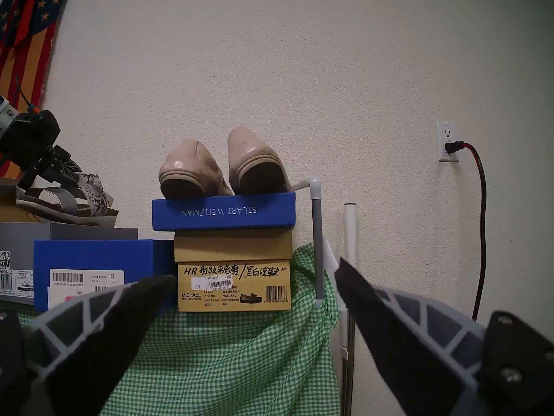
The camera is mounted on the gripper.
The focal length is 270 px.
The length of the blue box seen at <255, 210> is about 165 mm.
